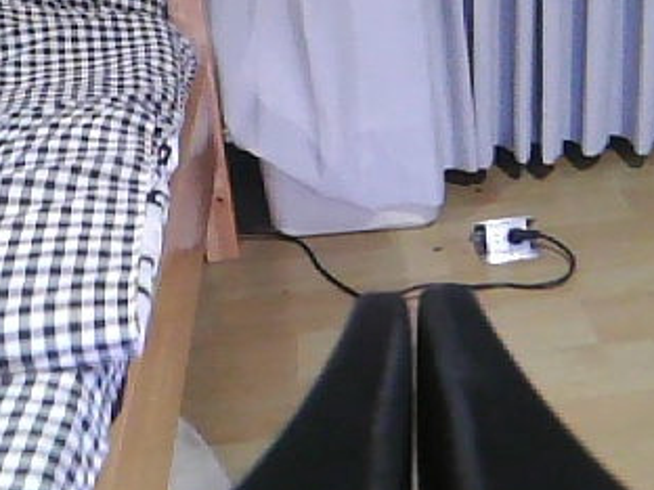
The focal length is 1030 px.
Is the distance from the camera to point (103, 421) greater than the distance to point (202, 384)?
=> Nope.
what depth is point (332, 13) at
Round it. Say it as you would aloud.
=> One hundred eighty-two centimetres.
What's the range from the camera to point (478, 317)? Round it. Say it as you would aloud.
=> Eleven centimetres.
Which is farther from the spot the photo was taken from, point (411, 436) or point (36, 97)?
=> Point (36, 97).
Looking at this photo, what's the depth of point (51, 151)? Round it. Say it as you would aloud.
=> One hundred eleven centimetres.
